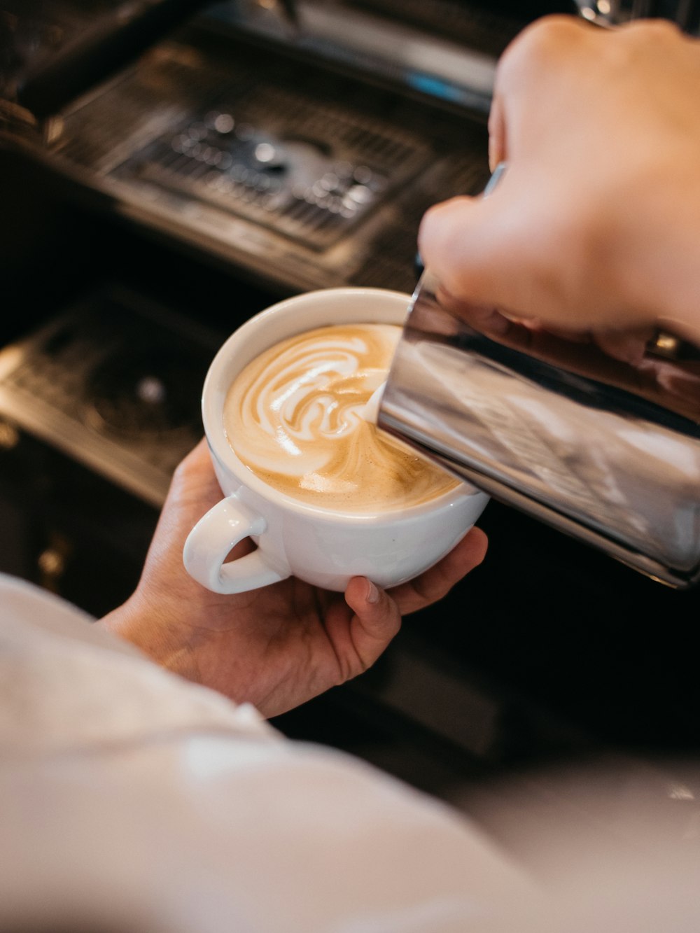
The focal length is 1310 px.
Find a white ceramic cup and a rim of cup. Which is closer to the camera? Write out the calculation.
White ceramic cup: pixel (302, 521), depth ≈ 42.2 cm
Rim of cup: pixel (273, 337), depth ≈ 48.6 cm
Comparison: 42.2 < 48.6
Closer to the camera: white ceramic cup
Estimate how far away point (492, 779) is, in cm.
56.2
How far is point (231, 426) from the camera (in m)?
0.459
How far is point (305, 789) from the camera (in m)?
0.296
